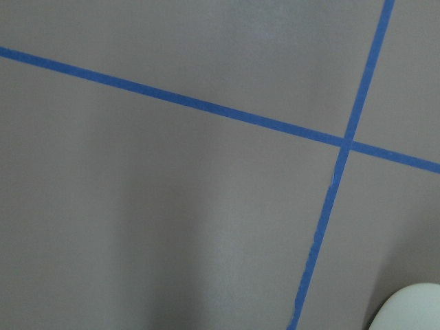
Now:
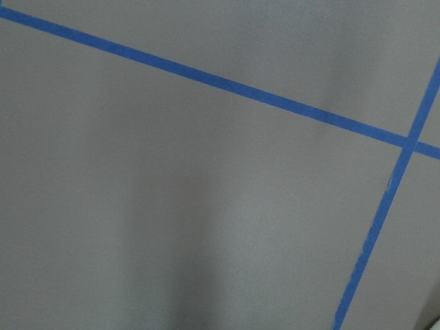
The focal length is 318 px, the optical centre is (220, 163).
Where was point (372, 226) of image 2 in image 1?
[321, 218]
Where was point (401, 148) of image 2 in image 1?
[339, 148]
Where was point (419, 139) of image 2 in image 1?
[354, 139]
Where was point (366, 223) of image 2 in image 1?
[315, 216]
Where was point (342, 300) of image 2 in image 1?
[299, 287]
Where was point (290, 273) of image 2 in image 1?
[251, 266]
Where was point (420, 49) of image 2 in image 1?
[348, 62]
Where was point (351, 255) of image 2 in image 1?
[304, 245]
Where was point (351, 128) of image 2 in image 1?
[295, 132]
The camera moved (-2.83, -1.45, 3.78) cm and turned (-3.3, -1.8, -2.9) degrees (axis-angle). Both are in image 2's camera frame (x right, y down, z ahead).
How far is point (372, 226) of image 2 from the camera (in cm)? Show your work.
Same point in image 1: (321, 218)
Lens distortion: small
Corrected for the turn = (321, 218) rotated by (3.3, 1.8, 2.9) degrees = (329, 205)
Shift in x = 329 − 372 = -43 px
Pixels from centre = 329 − 220 = 109 px
Depth = (focal length × move right − pixels from centre × move ahead) / shift = (318 × (-2.83) − 109 × 3.78) / (-43) = (-899.94 − 412.02) / (-43) = -1311.96 / (-43) = 30.5 cm
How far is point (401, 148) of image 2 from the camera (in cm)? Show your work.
Same point in image 1: (339, 148)
Lens distortion: small
Corrected for the turn = (339, 148) rotated by (3.3, 1.8, 2.9) degrees = (352, 136)
Shift in x = 352 − 401 = -49 px
Pixels from centre = 352 − 220 = 132 px
Depth = (focal length × move right − pixels from centre × move ahead) / shift = (318 × (-2.83) − 132 × 3.78) / (-49) = (-899.94 − 498.96) / (-49) = -1398.9 / (-49) = 28.5 cm
